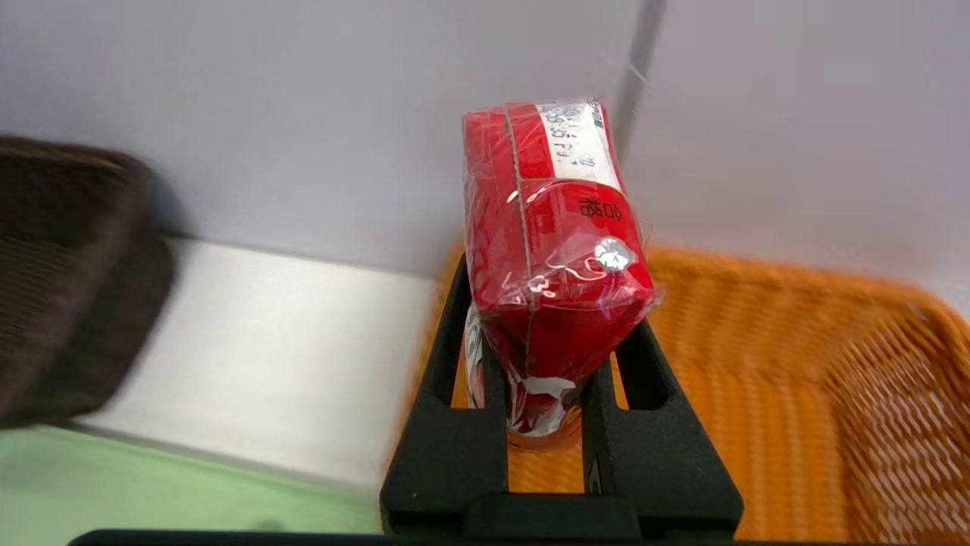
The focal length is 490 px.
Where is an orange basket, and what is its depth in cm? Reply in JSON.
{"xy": [833, 394], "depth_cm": 32.8}
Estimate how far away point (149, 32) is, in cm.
24.0
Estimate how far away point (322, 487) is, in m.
0.315
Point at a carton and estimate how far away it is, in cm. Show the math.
Position in the image: (549, 242)
Edges: (470, 283), (640, 237)
Span in the image = sqrt((640 - 470)**2 + (283 - 237)**2) = 176 px
True span ~ 2.6 cm
Depth = focal length * true span / span in the image = 490 * 2.6 / 176 = 7.2 cm
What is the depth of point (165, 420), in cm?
34.3
